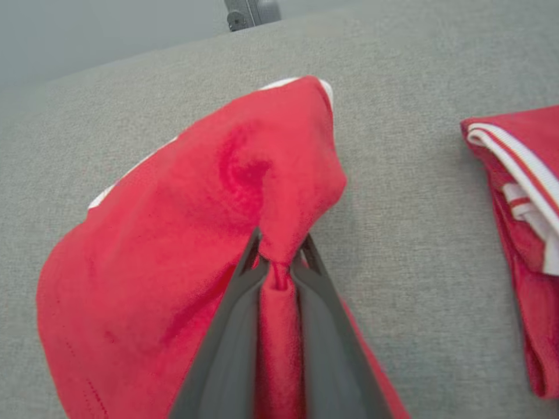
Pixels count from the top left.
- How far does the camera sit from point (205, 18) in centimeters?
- 53.8 centimeters
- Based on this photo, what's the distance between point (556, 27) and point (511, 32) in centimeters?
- 3.3 centimeters
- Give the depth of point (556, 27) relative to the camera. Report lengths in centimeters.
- 20.8 centimeters
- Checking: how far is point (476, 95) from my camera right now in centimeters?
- 19.6 centimeters
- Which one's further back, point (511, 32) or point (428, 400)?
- point (511, 32)
